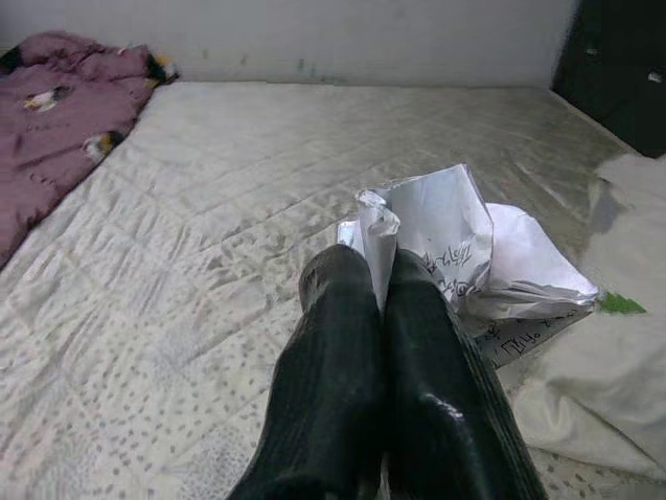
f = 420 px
the spot at (x=271, y=151) camera depth (inches) = 38.3
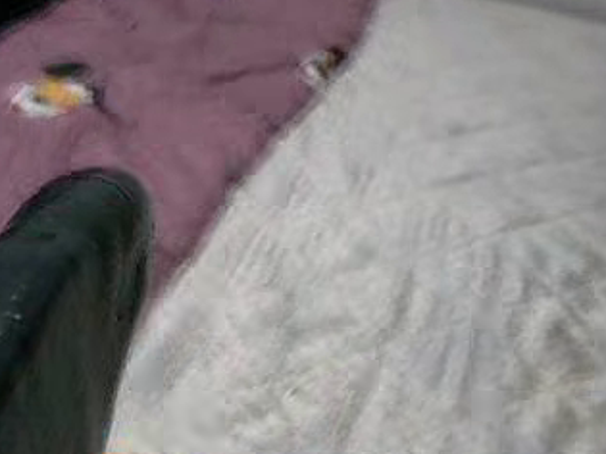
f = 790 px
the spot at (x=83, y=18) camera depth (inches) = 41.0
